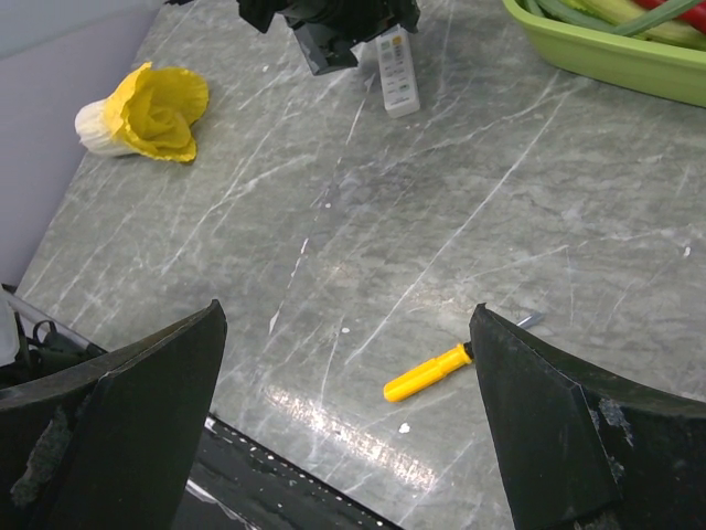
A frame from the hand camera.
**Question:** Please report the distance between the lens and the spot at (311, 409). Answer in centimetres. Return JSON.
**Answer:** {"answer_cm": 41.5}

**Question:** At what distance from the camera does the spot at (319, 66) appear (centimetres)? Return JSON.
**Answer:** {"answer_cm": 45.5}

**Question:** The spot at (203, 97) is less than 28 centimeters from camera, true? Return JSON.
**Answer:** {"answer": false}

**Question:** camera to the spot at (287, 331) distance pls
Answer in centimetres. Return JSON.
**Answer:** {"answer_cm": 45.4}

